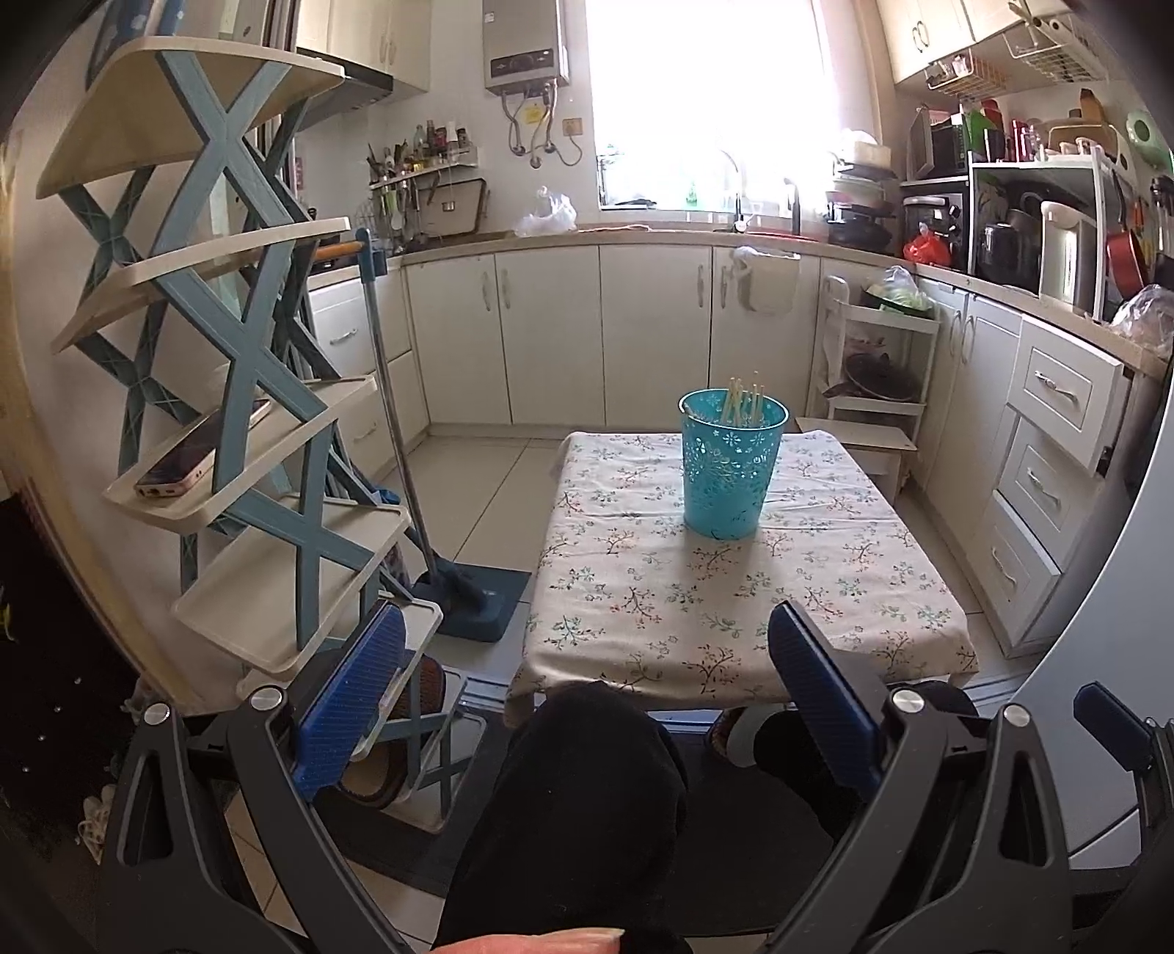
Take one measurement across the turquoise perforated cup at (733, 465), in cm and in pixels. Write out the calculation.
Actual size: about 11.1 cm
Edge pixels: (682, 451), (771, 476)
Apparent size = sqrt((771 - 682)^2 + (476 - 451)^2) = 92 px
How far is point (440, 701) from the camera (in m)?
0.606
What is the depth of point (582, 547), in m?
0.547
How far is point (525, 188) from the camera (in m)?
1.735
